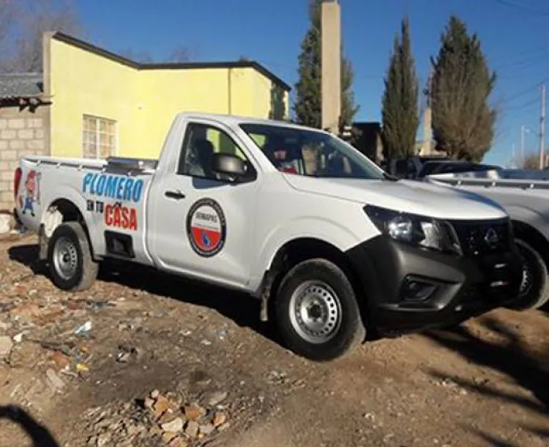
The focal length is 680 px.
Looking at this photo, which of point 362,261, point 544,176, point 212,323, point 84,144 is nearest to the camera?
point 362,261

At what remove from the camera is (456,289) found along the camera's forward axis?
16.2 ft

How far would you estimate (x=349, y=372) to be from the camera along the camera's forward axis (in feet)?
17.0

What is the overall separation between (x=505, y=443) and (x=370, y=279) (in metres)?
1.42

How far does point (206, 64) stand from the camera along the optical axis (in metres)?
21.4

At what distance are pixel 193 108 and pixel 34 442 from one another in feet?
59.9

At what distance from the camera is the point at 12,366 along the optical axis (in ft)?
17.5

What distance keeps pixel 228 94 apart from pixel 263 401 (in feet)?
57.4

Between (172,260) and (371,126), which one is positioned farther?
(371,126)

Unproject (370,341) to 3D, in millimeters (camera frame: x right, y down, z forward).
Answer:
(828, 1010, 5871)

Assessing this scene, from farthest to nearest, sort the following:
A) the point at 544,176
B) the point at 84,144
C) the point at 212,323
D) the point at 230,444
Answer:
the point at 84,144
the point at 544,176
the point at 212,323
the point at 230,444

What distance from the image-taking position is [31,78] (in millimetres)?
21281

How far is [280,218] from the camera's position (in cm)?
551

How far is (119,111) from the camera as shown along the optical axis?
68.8 feet

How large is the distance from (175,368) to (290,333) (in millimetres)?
947

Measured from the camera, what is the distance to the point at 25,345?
18.8 ft

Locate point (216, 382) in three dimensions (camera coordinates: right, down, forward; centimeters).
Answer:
(-43, 117, 503)

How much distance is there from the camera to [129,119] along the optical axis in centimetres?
2161

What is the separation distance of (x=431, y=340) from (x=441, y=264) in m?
1.36

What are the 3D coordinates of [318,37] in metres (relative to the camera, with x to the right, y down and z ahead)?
(2.14, -9.14, 33.50)

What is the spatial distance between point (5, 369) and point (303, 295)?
7.80ft

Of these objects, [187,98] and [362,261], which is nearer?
[362,261]

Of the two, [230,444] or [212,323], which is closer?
[230,444]
